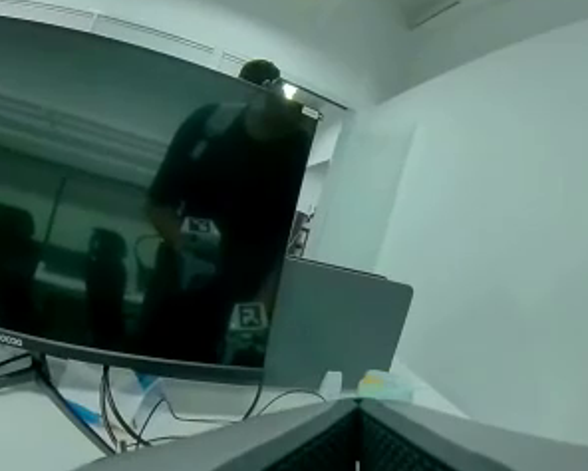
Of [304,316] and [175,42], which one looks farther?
[175,42]

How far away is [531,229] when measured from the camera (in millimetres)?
1079

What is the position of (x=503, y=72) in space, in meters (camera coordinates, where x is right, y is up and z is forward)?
(1.183, 1.003, 1.383)

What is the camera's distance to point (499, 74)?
1416mm

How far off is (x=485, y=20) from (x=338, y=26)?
1.45 meters

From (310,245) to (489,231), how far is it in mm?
2220

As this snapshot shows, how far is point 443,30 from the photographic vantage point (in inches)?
92.72

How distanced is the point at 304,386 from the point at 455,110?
195.9cm

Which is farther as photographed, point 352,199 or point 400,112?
point 352,199

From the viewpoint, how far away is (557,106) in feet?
3.39

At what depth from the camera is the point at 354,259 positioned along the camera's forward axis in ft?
8.32

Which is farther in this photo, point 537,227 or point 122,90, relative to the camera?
point 537,227

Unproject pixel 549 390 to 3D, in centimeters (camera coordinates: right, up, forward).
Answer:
(97.7, -61.4, 81.5)

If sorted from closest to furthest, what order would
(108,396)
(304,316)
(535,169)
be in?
(108,396), (304,316), (535,169)

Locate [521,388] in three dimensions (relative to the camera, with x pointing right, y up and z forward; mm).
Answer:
(929, -648, 929)

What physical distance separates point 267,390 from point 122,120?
486 mm

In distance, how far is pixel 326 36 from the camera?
274.7cm

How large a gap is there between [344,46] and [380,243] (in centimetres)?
209.7

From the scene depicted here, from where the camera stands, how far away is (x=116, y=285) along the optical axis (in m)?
0.32

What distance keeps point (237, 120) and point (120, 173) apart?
145 millimetres

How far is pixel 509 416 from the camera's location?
93.6 cm

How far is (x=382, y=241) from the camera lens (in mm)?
2216

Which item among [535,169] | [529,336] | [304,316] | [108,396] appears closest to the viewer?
[108,396]
